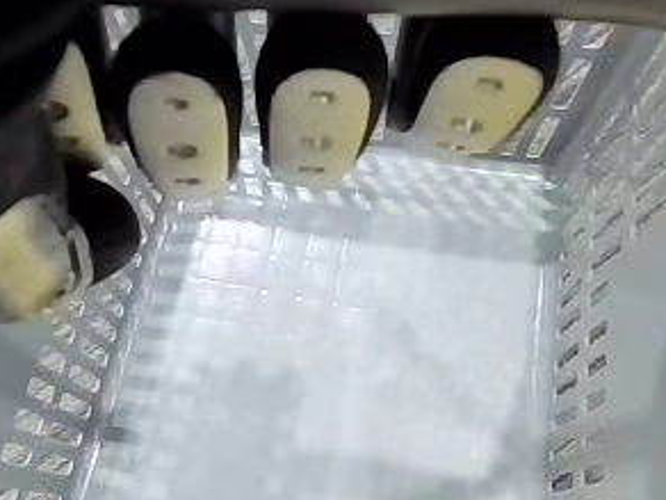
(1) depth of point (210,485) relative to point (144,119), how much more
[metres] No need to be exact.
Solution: About 0.25 m.
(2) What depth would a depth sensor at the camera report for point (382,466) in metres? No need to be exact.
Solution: About 0.34 m.
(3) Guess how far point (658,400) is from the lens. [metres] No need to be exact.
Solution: About 0.24 m.
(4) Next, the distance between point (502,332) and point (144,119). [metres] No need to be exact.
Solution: About 0.29 m.
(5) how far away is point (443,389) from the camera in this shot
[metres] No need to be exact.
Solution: About 0.35 m.
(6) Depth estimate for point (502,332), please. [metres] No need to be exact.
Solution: About 0.36 m.
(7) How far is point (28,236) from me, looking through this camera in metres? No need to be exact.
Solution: About 0.08 m.
